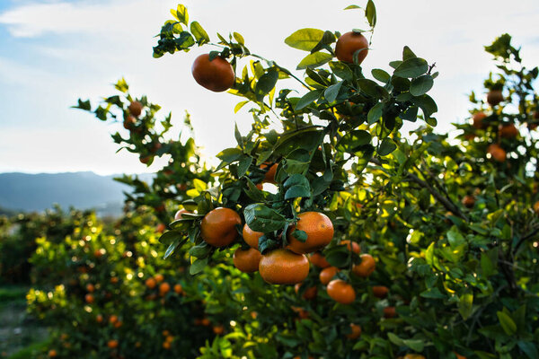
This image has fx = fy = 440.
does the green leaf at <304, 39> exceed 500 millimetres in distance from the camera yep
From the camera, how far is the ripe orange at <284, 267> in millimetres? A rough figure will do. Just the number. 548
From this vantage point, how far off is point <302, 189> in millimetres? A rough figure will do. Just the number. 523
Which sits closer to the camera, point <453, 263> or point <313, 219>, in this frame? point <313, 219>
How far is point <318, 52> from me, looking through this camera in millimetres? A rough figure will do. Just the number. 689
